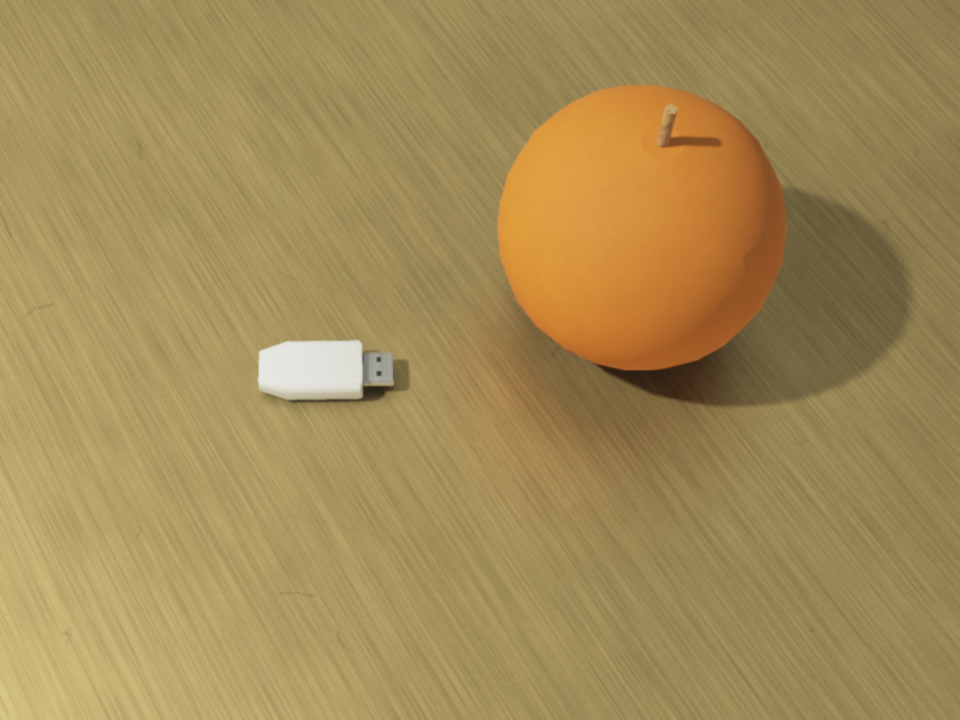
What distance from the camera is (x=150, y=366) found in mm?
327

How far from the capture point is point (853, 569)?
0.31 metres

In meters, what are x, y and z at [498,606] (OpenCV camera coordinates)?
(0.004, 0.051, 0.302)

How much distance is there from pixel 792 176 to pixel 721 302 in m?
0.08

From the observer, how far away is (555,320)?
0.31m

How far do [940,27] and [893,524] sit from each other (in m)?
0.15

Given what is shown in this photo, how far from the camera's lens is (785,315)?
34.5 cm

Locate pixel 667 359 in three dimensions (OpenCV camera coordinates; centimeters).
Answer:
(3.9, 0.0, 30.8)

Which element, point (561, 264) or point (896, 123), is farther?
point (896, 123)

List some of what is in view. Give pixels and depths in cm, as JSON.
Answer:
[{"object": "plug", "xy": [322, 370], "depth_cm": 32.2}]

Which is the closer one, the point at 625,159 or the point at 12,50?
the point at 625,159

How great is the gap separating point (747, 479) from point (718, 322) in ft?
0.13

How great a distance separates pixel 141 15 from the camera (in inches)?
15.06

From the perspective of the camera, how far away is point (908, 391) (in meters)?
0.34

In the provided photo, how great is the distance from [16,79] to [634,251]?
0.571 ft

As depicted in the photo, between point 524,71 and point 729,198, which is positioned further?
point 524,71

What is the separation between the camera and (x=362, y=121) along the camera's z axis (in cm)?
36.8

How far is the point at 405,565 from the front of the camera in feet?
1.00
